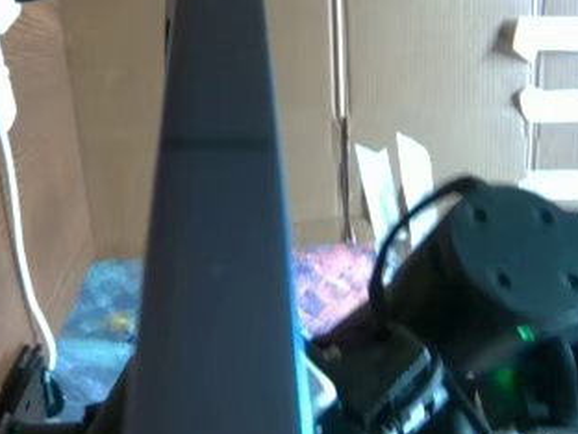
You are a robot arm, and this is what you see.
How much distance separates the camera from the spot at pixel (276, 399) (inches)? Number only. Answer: 2.2
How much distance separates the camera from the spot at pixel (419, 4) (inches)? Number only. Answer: 38.5
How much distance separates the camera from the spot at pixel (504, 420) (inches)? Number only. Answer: 12.2
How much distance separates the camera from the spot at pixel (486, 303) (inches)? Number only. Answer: 9.1
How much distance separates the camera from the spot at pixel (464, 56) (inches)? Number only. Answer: 40.1
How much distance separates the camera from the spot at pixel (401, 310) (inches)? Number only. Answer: 10.7
